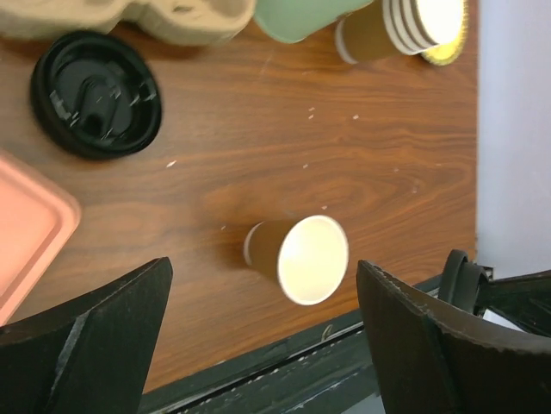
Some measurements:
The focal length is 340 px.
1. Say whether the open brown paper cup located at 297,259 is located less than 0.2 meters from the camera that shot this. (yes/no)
No
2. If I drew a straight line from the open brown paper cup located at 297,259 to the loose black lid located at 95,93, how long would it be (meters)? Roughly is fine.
About 0.23 meters
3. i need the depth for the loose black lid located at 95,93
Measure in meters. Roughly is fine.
About 0.25 meters
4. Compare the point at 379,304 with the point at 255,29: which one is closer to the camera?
The point at 379,304
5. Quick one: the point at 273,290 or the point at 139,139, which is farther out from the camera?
The point at 273,290
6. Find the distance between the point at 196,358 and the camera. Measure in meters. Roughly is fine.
About 0.37 meters
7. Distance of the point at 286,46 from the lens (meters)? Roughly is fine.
About 0.41 meters
